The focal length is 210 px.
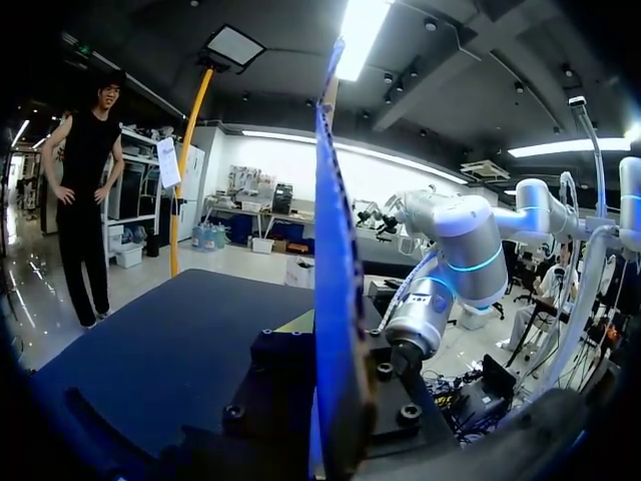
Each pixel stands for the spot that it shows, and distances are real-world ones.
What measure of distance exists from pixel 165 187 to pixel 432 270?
1005mm

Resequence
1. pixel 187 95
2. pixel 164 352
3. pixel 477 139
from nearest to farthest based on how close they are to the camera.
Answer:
pixel 164 352 → pixel 187 95 → pixel 477 139

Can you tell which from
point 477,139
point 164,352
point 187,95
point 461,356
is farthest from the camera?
point 477,139

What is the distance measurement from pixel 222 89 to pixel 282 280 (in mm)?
4144

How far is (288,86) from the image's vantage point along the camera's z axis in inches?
131.50

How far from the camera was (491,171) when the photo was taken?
3.470 m

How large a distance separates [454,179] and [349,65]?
4841mm

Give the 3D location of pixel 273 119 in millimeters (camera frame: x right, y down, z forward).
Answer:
(-1067, -2548, 4099)

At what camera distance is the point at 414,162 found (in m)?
4.702

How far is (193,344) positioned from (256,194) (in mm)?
4626

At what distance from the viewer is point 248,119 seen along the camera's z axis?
4054 millimetres

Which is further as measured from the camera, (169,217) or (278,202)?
(278,202)

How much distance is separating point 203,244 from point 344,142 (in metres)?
3.597

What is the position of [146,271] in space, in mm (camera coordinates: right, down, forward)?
(-2189, 450, 1938)

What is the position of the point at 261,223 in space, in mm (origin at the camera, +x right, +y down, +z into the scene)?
(-1276, -234, 4352)

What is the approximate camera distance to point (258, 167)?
4.605m

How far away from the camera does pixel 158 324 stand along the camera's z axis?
1.071 ft

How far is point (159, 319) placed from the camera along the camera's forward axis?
34.4cm

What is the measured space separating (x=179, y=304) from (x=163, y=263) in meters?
2.658

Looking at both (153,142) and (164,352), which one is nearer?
(164,352)

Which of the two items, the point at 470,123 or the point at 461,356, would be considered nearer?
the point at 461,356

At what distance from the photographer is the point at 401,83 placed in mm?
2495

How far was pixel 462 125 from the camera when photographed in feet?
10.628
